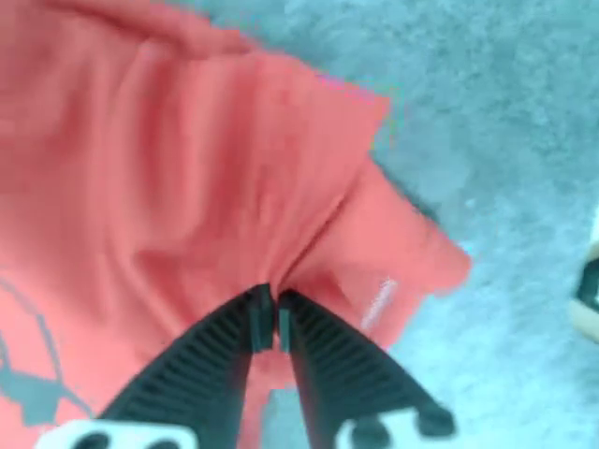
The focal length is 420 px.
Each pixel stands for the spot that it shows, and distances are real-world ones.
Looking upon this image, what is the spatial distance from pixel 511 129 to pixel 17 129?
0.161 metres

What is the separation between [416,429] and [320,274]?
72mm

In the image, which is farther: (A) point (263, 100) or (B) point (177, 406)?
(A) point (263, 100)

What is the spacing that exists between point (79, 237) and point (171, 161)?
4.6cm

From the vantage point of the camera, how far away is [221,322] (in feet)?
0.369

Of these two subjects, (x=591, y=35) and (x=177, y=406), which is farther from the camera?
(x=591, y=35)

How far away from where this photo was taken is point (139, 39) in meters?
0.130

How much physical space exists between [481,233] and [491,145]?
31 millimetres

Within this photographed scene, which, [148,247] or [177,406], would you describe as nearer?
[177,406]

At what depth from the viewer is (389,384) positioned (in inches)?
3.44

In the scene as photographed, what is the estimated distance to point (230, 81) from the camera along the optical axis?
128mm

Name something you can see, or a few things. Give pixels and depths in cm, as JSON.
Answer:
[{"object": "red shirt", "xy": [178, 188], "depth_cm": 13.8}]

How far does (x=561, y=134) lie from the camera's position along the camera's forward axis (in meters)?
0.137

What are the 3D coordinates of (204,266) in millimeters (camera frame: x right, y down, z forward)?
(-33, 14, 148)

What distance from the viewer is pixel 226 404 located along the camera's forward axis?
0.293 ft

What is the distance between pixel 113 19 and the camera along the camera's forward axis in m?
0.129

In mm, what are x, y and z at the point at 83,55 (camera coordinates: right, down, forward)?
(-67, -53, 132)

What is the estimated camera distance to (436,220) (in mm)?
150
